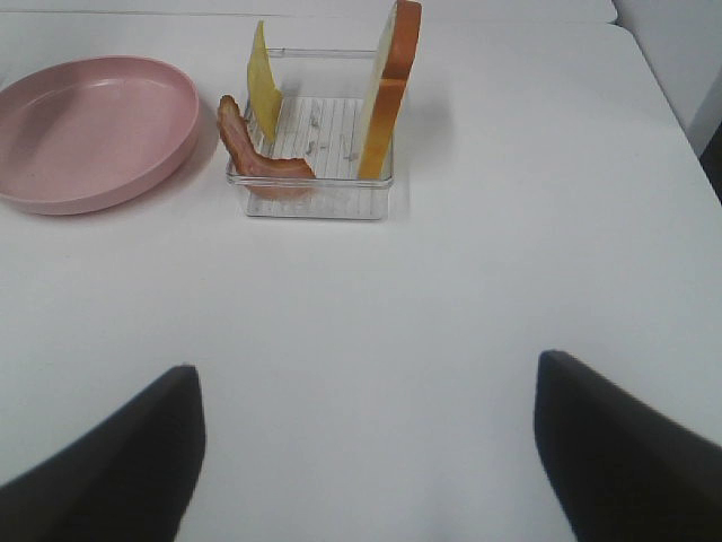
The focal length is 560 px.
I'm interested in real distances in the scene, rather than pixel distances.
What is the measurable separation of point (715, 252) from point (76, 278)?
19.45 inches

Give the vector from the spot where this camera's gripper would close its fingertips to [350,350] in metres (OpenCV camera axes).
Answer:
(-0.008, 0.038, 0.269)

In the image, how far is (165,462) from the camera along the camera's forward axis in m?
0.098

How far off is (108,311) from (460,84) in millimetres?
403

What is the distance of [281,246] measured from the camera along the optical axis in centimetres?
45.3

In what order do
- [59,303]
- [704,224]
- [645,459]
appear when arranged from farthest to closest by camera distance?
[704,224] > [59,303] > [645,459]

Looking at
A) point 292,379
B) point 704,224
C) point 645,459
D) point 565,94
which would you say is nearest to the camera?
point 645,459

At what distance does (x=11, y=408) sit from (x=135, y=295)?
105 mm

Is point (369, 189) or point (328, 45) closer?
point (369, 189)

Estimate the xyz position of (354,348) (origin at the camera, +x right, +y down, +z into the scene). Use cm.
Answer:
(-0.4, 6.8, 39.1)

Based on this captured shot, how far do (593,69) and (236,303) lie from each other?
451 mm

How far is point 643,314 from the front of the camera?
0.407 meters

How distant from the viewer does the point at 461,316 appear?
16.02 inches

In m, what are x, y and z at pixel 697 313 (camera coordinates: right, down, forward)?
(0.241, 0.045, 0.408)

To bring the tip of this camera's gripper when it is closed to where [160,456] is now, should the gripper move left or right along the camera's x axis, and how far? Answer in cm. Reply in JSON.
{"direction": "left", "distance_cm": 3.4}

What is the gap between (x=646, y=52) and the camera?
2.029 feet

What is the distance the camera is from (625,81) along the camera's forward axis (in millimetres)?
591

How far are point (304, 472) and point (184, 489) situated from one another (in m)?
0.247

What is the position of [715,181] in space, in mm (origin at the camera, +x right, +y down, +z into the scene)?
(338, -66, 544)

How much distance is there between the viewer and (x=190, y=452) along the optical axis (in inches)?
4.31

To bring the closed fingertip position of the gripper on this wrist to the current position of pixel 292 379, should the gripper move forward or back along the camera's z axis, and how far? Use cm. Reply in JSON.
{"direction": "forward", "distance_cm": 25.6}

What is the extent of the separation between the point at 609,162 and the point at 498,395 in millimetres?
263

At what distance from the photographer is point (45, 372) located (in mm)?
382

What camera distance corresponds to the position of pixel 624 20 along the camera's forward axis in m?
0.672

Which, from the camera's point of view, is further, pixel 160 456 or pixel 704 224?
pixel 704 224

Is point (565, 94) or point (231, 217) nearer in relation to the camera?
point (231, 217)

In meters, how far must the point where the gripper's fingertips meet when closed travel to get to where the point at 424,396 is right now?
0.258
